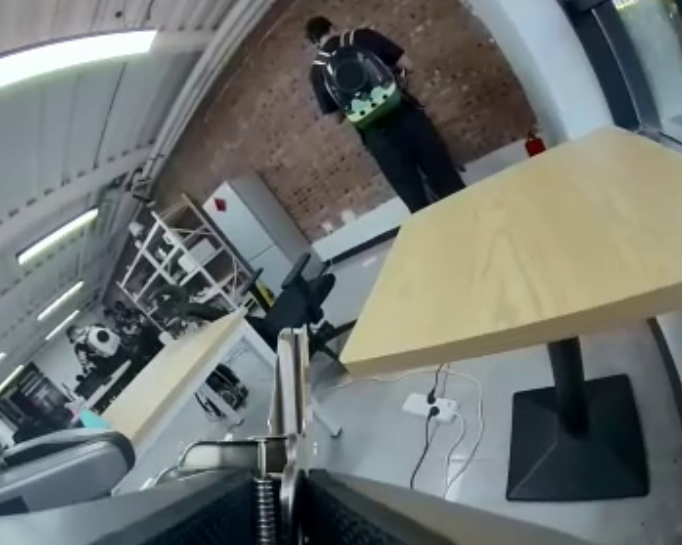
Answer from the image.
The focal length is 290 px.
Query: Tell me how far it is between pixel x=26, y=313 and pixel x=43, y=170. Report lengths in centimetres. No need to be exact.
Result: Approximately 331 centimetres.
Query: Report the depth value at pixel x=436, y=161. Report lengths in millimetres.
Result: 1782 millimetres.
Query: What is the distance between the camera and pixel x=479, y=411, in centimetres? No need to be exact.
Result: Approximately 103 centimetres.
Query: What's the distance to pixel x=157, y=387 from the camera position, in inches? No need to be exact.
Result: I'd say 35 inches.
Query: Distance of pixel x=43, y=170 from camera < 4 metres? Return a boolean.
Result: True
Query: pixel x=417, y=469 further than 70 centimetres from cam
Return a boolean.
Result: True
